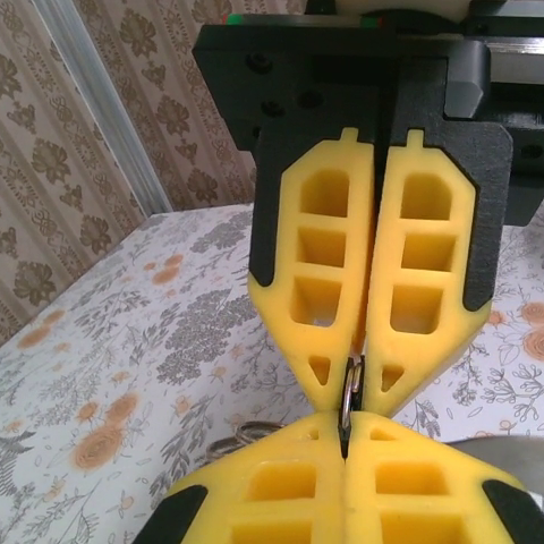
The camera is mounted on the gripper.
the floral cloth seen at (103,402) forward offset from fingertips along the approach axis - 26.5 cm
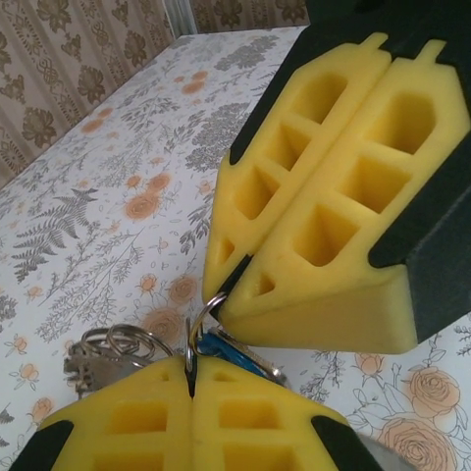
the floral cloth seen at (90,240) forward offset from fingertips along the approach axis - 32.3 cm
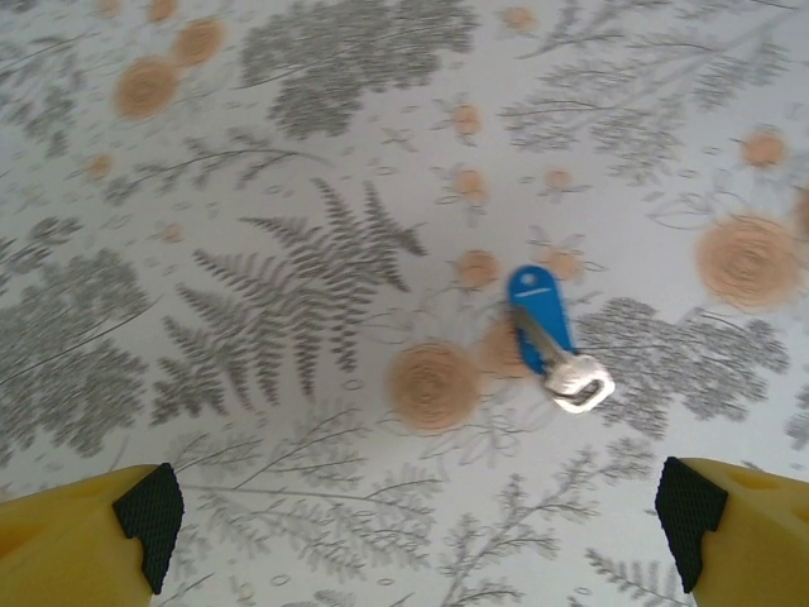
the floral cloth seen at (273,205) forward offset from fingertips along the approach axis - 18.1 cm
